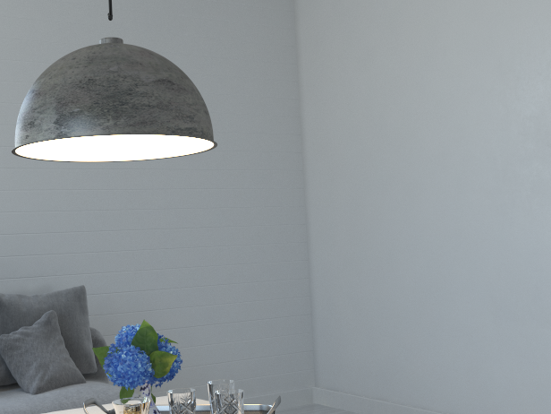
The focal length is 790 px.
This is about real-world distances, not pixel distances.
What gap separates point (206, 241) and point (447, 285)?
6.06ft

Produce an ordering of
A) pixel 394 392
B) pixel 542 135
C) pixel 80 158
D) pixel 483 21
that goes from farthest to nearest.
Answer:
pixel 394 392 > pixel 483 21 > pixel 542 135 > pixel 80 158

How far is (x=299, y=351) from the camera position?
254 inches

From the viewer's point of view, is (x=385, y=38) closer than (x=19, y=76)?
No

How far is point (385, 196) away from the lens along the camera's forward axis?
5751mm

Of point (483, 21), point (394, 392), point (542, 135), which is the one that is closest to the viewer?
point (542, 135)

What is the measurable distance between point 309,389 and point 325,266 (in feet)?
3.32

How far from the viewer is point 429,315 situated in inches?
213

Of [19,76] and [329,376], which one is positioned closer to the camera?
[19,76]

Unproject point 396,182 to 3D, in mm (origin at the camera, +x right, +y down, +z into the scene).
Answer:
(850, -173, 5653)

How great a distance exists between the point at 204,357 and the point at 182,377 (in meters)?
0.24

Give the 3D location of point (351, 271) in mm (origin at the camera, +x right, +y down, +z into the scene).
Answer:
(579, 494, 6082)

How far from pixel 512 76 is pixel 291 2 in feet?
7.99

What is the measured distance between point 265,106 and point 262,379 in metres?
2.18

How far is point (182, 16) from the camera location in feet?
20.0

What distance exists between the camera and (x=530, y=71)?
4.70m

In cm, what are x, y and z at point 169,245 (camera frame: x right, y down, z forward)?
(-79, 28, 587)

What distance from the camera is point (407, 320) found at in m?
5.59

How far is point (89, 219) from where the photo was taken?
5543 mm

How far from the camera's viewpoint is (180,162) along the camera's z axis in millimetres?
5974

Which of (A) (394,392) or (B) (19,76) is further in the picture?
(A) (394,392)

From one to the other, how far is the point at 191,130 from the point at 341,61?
13.6 ft

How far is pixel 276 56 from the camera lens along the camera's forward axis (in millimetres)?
6536
